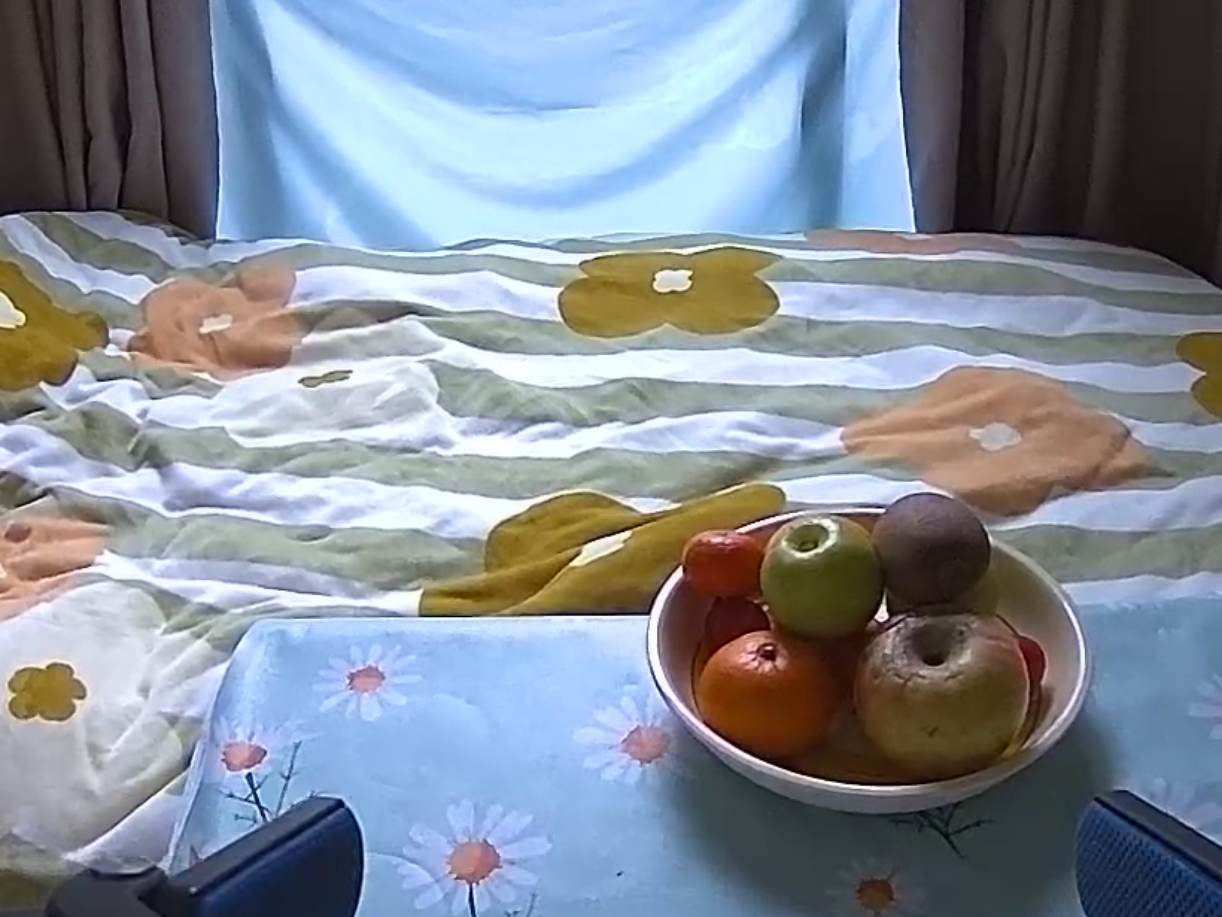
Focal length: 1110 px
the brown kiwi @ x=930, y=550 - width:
4.9 cm
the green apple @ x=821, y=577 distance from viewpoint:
46.3 cm
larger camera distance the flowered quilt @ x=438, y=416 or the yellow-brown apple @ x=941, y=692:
the flowered quilt
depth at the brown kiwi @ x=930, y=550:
46.0 cm
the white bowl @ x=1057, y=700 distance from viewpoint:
47.4 cm
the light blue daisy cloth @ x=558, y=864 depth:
43.3 cm
